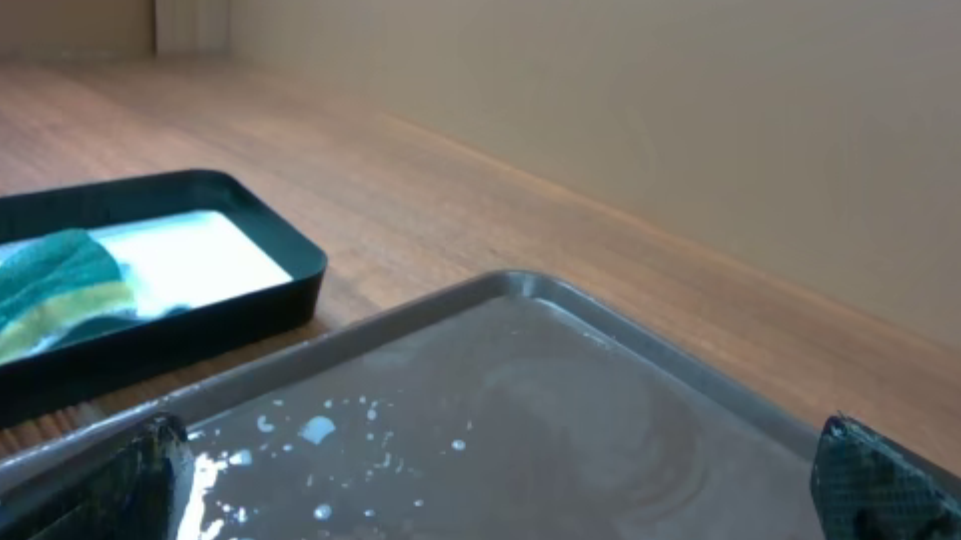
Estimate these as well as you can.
The green sponge seen at column 0, row 295 lies roughly 14.9in from the fingertips.
